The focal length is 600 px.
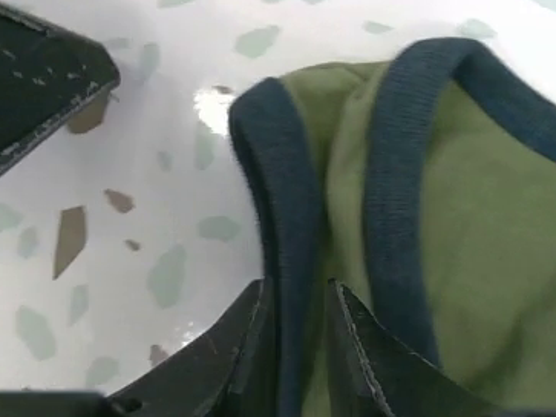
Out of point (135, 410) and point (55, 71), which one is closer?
point (135, 410)

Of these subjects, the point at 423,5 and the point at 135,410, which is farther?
the point at 423,5

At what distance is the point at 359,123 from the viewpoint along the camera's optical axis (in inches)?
6.69

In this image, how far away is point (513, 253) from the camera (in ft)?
0.594

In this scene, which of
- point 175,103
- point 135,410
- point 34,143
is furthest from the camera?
point 175,103

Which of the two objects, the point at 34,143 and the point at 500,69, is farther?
the point at 500,69

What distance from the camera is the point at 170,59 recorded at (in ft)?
0.662

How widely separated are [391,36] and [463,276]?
0.256 ft

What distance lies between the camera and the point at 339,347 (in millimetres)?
102

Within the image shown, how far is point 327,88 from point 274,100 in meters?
0.017

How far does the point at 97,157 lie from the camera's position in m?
0.208

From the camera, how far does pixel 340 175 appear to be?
0.172 meters

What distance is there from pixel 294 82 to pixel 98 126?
0.075 metres

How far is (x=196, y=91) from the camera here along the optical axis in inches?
7.88

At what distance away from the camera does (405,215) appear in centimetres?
17.3

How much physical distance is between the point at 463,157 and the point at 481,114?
0.014 meters

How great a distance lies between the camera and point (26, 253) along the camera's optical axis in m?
0.213

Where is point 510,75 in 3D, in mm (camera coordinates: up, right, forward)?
(39, 68, 174)

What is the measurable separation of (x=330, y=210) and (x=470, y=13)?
7.5 cm

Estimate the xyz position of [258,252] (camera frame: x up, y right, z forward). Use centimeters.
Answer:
(-1.4, -0.6, 19.7)

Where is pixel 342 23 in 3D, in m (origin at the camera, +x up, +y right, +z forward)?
(0.058, 0.020, 0.190)

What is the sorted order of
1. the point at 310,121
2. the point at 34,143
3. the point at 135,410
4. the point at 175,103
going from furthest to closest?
the point at 175,103 → the point at 310,121 → the point at 34,143 → the point at 135,410

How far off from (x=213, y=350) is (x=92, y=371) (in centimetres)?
12.9
